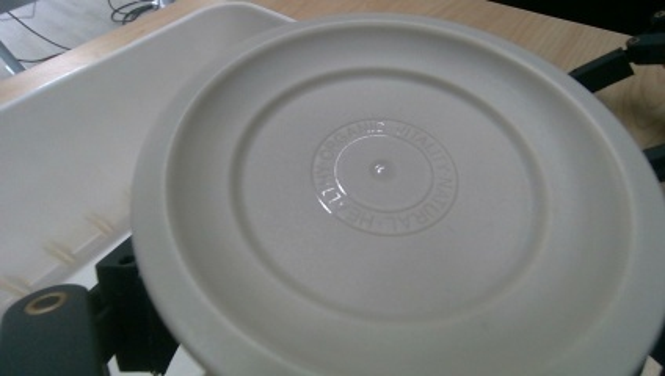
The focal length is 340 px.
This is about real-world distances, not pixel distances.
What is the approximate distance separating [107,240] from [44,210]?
0.04 meters

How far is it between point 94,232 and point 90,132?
0.06 metres

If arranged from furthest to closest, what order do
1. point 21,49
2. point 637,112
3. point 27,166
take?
point 21,49 > point 637,112 > point 27,166

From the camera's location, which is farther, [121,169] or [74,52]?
[74,52]

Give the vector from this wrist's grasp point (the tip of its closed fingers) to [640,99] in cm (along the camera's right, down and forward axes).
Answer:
(23.7, -7.9, 15.7)

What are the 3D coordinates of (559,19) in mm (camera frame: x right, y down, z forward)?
(236, -176, 352)

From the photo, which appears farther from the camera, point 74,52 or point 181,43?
point 74,52

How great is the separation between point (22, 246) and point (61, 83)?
0.293ft

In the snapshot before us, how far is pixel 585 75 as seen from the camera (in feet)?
0.85

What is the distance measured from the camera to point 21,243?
6.97 inches

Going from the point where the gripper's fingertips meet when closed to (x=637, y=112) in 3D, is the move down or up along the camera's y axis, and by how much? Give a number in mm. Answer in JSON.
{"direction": "up", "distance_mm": 67}

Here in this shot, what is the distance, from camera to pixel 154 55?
18.7 cm

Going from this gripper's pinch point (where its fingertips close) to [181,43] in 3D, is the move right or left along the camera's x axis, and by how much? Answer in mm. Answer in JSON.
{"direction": "left", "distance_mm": 97}

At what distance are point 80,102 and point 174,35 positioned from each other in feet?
0.20

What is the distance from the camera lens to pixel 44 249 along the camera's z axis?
0.19m

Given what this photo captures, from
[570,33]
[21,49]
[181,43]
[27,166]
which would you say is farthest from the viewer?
[21,49]

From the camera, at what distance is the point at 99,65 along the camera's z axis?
170 mm

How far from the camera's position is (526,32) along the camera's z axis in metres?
0.34

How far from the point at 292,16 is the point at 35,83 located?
0.871 feet

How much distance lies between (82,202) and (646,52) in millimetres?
374

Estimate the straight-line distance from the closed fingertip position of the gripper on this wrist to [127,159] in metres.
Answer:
0.16

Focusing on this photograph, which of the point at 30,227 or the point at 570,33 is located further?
the point at 570,33

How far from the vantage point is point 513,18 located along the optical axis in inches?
14.13

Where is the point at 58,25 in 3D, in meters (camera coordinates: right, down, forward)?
(-1.312, -0.780, 1.619)

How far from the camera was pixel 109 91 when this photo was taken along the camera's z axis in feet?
0.58

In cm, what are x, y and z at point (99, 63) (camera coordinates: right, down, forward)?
(-11.7, -6.3, 17.0)

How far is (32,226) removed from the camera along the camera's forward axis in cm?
17.8
